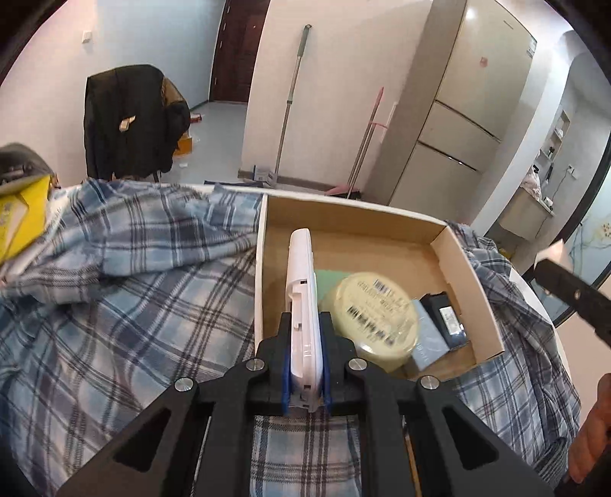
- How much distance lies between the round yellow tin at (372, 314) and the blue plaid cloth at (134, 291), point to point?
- 7.8 inches
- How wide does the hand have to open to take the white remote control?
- 0.5 inches
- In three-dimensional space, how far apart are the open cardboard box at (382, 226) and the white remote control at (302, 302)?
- 7.5 inches
